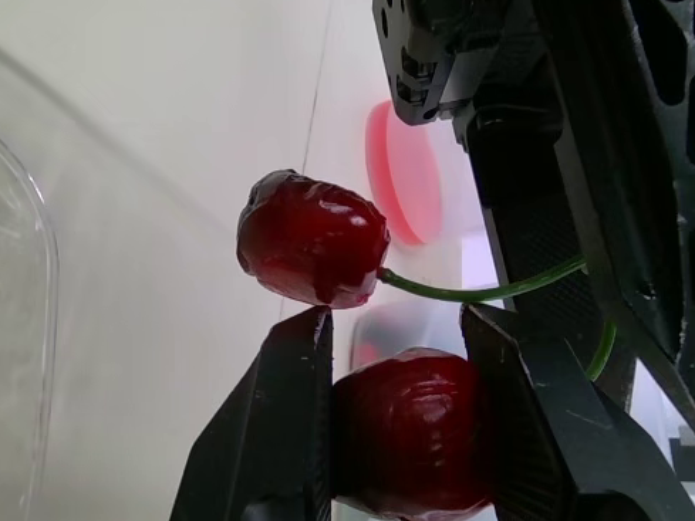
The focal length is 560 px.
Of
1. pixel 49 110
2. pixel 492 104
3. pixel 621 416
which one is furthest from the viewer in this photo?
pixel 49 110

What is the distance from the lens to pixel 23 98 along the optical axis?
9.47 inches

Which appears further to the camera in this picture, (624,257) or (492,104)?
(492,104)

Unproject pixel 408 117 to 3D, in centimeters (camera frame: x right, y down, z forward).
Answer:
(1.4, -3.3, 12.8)

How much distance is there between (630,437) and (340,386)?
0.140 feet

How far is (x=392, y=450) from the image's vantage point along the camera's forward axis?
0.075m

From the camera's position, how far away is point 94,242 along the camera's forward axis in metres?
0.259

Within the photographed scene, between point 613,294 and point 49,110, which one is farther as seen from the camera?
point 49,110

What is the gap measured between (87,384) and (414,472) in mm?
208

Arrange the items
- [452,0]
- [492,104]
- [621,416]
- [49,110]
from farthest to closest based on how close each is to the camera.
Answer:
1. [49,110]
2. [492,104]
3. [452,0]
4. [621,416]

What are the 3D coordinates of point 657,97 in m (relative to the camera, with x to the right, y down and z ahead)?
(0.038, -0.020, 0.069)

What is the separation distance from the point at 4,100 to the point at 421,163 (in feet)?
1.204

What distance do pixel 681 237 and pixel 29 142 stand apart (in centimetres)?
25.2

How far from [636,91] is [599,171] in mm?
11

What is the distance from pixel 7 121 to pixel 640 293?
0.821 ft

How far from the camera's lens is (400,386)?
0.079 metres

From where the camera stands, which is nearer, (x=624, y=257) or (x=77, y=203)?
(x=624, y=257)

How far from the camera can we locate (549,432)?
2.41 inches

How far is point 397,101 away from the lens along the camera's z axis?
12.3 centimetres

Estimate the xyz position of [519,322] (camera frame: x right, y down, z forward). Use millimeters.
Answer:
(25, 9, 82)

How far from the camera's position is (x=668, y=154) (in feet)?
0.221

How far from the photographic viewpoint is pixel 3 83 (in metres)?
0.234

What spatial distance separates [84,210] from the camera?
258 mm
